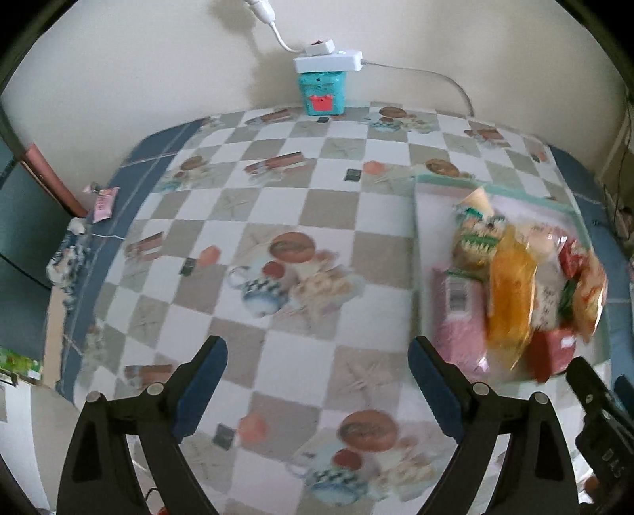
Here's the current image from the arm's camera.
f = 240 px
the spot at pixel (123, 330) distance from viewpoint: 24.9 centimeters
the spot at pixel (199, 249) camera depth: 28.6 centimeters
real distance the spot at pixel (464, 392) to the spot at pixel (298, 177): 31.3 centimeters
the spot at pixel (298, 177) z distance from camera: 31.6 centimeters
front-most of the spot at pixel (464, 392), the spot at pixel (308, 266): The spot at pixel (464, 392)
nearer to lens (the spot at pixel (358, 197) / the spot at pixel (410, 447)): The spot at pixel (410, 447)
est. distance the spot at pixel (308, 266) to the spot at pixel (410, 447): 20.6 centimeters
